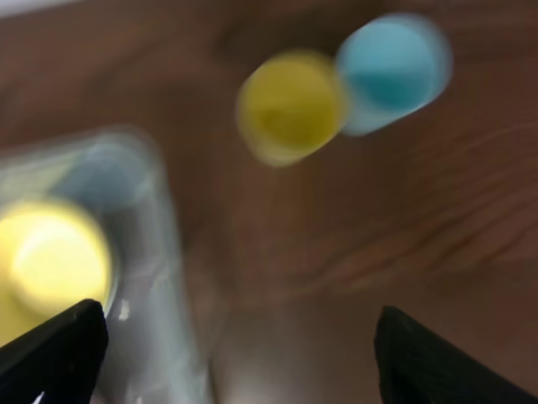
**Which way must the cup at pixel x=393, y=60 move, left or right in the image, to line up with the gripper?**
left

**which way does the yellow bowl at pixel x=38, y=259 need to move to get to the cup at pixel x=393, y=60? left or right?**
right

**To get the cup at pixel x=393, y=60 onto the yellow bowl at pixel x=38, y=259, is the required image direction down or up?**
down

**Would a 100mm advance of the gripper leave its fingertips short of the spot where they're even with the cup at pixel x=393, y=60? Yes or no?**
yes

